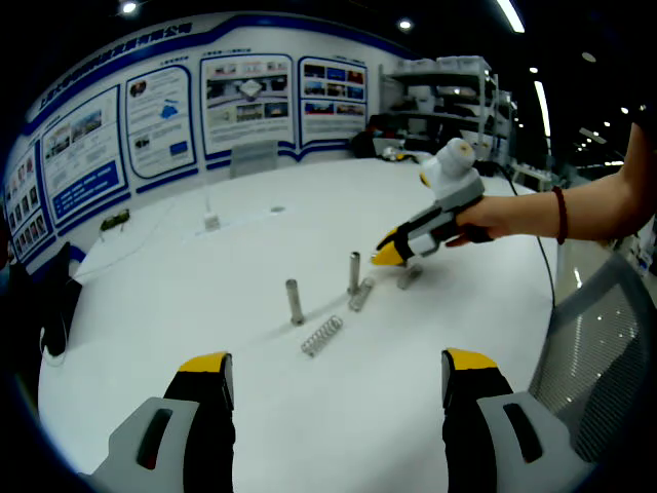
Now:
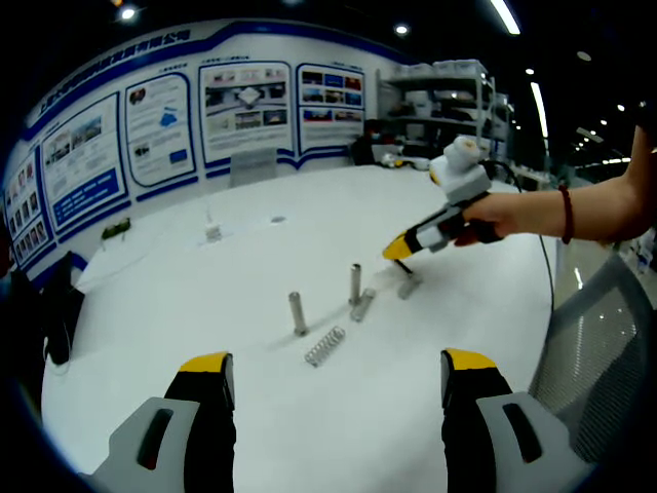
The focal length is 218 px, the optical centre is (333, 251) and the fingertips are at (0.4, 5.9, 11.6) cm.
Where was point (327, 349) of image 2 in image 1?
[324, 339]
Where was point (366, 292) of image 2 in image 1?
[365, 281]
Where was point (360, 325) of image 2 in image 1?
[359, 314]
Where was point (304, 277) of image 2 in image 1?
[301, 266]
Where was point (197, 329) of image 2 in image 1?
[194, 320]
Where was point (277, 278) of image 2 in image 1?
[275, 267]
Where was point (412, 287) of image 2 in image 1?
[411, 278]
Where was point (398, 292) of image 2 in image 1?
[398, 282]
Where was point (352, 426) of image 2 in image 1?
[349, 420]
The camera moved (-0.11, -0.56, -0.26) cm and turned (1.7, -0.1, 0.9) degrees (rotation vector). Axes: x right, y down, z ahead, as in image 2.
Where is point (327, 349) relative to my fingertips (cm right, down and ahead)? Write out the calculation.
Same point in image 1: (324, 339)
Lens distortion: small
With the camera's turn undone = (324, 339) rotated by (-1.7, 0.1, -0.9) degrees = (326, 347)
Parallax in y = 347 - 349 = -2 px, too small to triangulate
Depth by eye ≈ 22.0 cm
Right of the camera ≈ -0.7 cm
Down from the camera ≈ 10.6 cm
Offset = (right, down, depth) - fingertips = (-0.7, 10.6, 22.0) - (0.4, 5.9, 11.6) = (-1.1, 4.7, 10.4) cm
If I closed now, would that point be between the fingertips? no
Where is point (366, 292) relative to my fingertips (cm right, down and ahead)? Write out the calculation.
Same point in image 1: (365, 281)
Lens distortion: small
With the camera's turn undone = (365, 281) rotated by (-1.7, 0.1, -0.9) degrees = (366, 287)
Parallax in y = 287 - 292 = -5 px, too small to triangulate
Depth by eye ≈ 29.2 cm
Right of the camera ≈ 4.6 cm
Down from the camera ≈ 5.5 cm
Offset = (right, down, depth) - fingertips = (4.6, 5.5, 29.2) - (0.4, 5.9, 11.6) = (4.2, -0.4, 17.6) cm
If I closed now, would that point be between the fingertips? no
